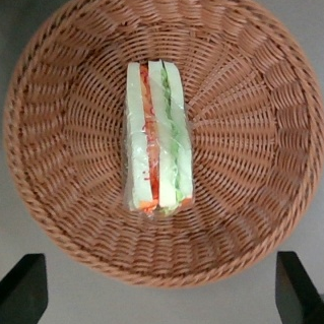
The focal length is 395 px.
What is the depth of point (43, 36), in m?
0.342
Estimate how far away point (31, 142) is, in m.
0.374
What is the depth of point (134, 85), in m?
0.354
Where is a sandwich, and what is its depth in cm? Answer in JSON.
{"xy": [155, 137], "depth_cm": 32.1}
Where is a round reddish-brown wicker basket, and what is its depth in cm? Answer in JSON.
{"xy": [290, 63], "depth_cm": 34.9}
